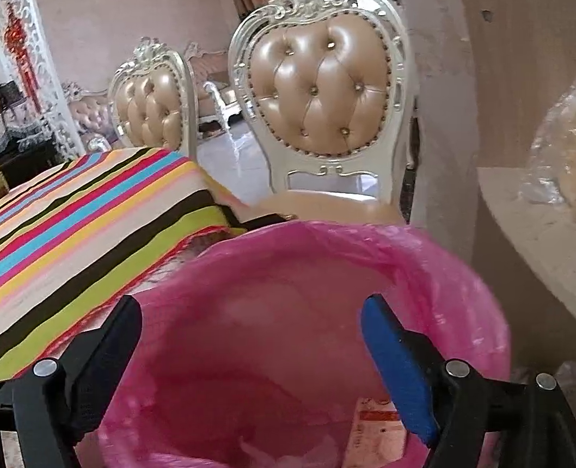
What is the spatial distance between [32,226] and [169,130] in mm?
841

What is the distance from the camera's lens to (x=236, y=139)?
373.3cm

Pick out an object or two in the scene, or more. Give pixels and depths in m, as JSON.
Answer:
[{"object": "yellow medicine box", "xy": [378, 432], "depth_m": 0.257}, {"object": "pink bag", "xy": [457, 290], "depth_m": 0.185}]

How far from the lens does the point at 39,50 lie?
5.857ft

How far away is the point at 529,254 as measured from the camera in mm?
175

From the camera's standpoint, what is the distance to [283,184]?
1.05 metres

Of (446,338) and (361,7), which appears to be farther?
(361,7)

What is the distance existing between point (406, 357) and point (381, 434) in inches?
9.12

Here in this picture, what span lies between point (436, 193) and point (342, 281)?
0.503ft

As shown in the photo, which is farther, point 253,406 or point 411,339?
point 253,406

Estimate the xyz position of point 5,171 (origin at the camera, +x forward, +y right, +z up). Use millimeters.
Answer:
(1971, -2281, 482)

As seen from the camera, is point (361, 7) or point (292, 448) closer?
point (292, 448)

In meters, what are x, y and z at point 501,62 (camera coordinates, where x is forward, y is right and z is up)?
(0.211, 0.184, 0.137)

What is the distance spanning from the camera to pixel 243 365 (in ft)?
0.86

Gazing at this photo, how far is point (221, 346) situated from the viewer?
0.835ft

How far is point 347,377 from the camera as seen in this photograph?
10.89 inches

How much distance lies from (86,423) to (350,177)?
3.024ft

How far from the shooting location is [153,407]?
0.17 metres
